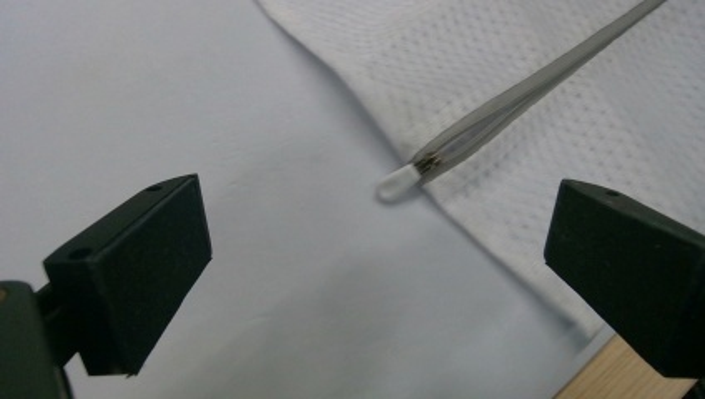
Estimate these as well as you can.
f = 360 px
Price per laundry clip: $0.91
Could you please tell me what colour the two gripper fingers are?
The gripper fingers are black.
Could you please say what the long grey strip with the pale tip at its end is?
It appears to be a zipper, running along the textured fabric.
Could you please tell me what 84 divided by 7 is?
It is 12.
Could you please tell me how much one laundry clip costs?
One laundry clip costs $0.91.
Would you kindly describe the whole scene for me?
A white, textured mesh-like fabric item with a grey zipper lies on a plain pale surface. Two black gripper fingers reach in from the left and right sides. A bit of light wood shows in the bottom right corner.
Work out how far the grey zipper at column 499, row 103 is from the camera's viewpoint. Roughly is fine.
About 7 in.
